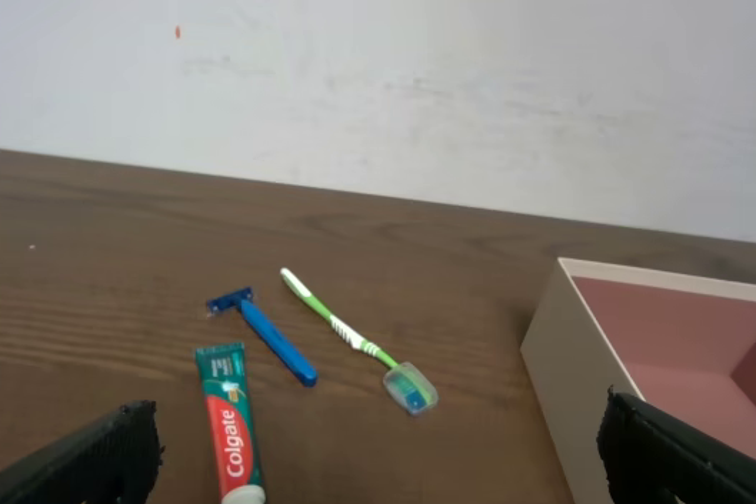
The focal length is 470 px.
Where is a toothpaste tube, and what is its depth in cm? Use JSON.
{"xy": [219, 359], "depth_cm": 31.9}
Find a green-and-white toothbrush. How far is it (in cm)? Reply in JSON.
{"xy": [410, 387], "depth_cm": 31.8}
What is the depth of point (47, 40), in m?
0.52
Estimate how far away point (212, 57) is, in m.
0.53
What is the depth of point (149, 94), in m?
0.55
